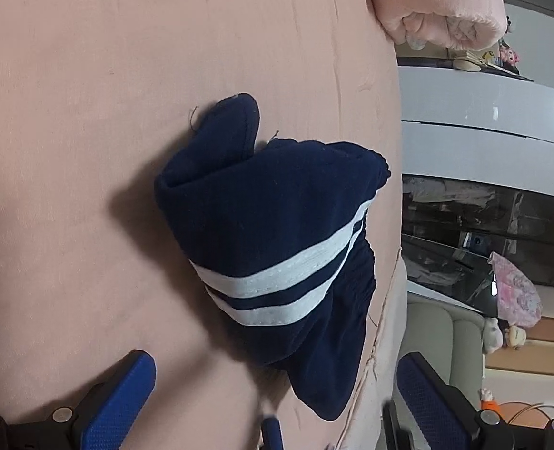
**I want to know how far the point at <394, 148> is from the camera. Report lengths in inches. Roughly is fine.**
33 in

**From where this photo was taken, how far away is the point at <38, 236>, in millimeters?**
68 mm

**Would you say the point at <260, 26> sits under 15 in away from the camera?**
yes

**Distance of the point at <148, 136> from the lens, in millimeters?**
105 mm

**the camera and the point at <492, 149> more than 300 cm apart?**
no

